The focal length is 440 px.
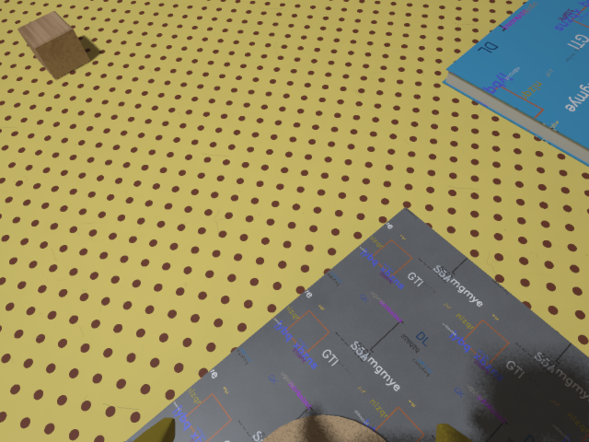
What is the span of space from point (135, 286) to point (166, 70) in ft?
0.67

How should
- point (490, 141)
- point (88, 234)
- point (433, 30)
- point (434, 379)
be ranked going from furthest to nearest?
1. point (433, 30)
2. point (490, 141)
3. point (88, 234)
4. point (434, 379)

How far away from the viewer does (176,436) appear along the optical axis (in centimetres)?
21.8

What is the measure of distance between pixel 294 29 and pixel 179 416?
34.0cm

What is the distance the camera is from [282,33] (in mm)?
410

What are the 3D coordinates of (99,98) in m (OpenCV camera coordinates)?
(-0.166, -0.104, 0.378)

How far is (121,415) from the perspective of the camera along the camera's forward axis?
0.25 metres

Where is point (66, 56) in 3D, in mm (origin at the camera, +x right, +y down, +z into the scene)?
(-198, -143, 386)

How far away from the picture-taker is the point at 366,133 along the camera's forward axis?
34.3cm

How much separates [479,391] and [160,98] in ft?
1.04

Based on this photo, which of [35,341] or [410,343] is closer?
[410,343]

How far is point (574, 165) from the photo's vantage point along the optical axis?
317 millimetres

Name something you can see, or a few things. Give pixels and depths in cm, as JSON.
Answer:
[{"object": "block", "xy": [54, 44], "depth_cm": 37.3}]

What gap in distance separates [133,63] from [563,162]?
0.36 meters

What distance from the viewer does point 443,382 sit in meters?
0.23

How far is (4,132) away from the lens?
36.4cm

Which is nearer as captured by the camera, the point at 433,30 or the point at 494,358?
the point at 494,358

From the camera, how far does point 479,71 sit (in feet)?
1.15
